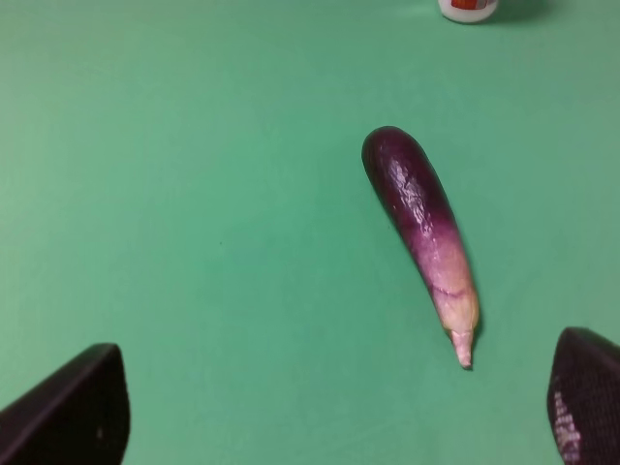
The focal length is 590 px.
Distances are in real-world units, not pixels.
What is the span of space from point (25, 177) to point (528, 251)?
323 mm

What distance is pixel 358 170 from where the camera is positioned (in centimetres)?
38.9

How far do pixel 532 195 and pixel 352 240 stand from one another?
0.120 metres

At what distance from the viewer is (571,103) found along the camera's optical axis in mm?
422

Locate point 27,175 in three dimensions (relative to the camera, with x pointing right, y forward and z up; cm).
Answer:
(-18.6, 39.3, 3.5)

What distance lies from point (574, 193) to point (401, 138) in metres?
0.124

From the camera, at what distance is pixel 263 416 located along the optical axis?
29.7 cm

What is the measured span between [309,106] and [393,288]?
0.513 feet

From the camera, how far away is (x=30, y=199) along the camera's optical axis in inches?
15.05

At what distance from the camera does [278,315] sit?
33.0cm

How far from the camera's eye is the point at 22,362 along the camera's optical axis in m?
0.316

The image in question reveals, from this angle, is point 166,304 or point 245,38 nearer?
point 166,304

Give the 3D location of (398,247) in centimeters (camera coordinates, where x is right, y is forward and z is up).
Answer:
(5.4, 35.5, -1.1)

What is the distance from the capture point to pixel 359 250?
1.161 ft

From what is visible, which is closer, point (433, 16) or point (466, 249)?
point (466, 249)

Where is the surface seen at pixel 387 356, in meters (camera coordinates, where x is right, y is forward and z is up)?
(0.042, 0.315, -0.069)

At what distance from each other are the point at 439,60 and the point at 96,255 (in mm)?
284

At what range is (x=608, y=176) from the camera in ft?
1.261

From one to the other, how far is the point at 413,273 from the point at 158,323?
0.484ft

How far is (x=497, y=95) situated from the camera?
0.427 m
